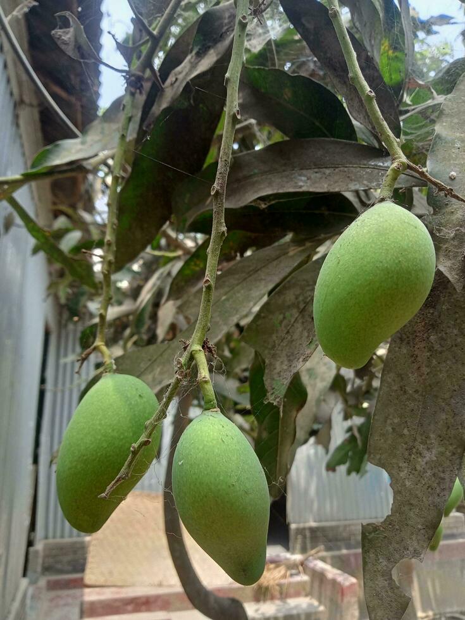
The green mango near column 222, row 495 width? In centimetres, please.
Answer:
My estimate is 4.9 centimetres.
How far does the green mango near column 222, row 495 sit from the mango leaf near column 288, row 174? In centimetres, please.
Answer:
Best guess: 24.9 centimetres.
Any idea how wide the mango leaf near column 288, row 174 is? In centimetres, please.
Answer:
It's about 4.0 centimetres across.
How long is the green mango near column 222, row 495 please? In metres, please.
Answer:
About 0.094 metres.
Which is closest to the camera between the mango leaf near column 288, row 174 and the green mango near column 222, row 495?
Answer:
The green mango is in front.
